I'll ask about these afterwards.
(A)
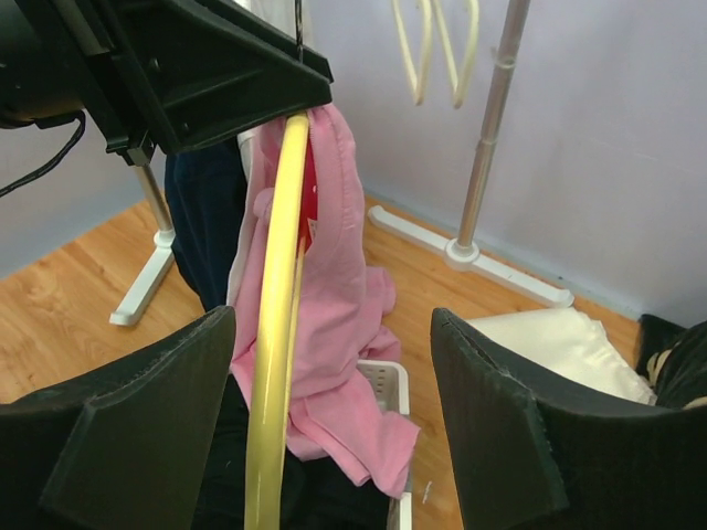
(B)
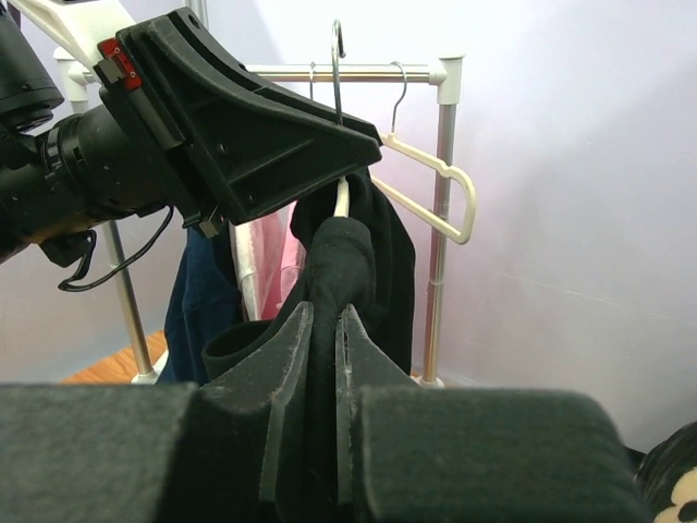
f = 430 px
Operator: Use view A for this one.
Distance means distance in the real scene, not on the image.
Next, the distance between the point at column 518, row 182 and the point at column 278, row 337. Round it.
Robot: Roughly 0.64 meters.
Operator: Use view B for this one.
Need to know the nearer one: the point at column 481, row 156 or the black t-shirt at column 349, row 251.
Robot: The black t-shirt at column 349, row 251.
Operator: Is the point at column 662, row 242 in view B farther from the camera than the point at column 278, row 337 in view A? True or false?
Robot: True.
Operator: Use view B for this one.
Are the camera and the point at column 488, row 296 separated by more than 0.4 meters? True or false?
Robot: True.
